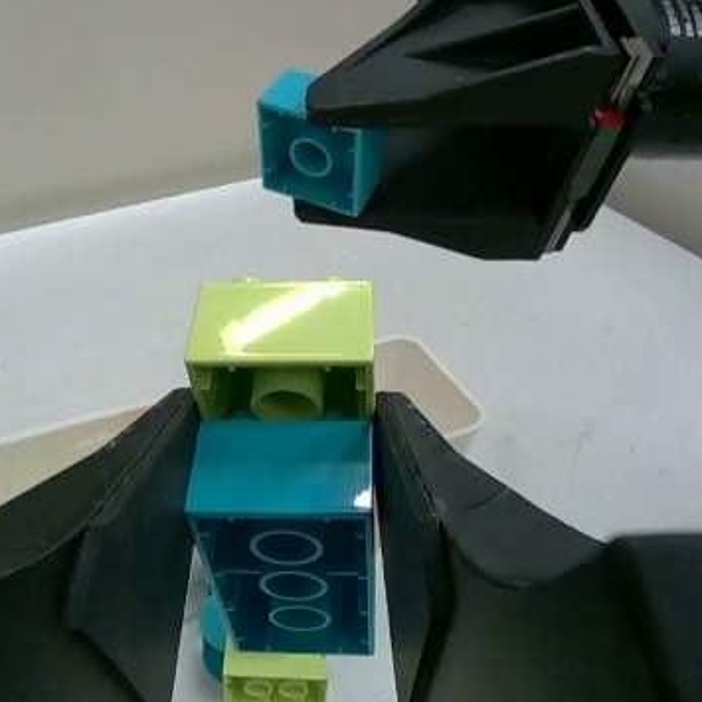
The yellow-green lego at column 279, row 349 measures 3.1 centimetres across.
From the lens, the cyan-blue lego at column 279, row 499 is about 12.9 centimetres away.
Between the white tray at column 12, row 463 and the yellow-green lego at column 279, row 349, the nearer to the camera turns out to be the yellow-green lego.
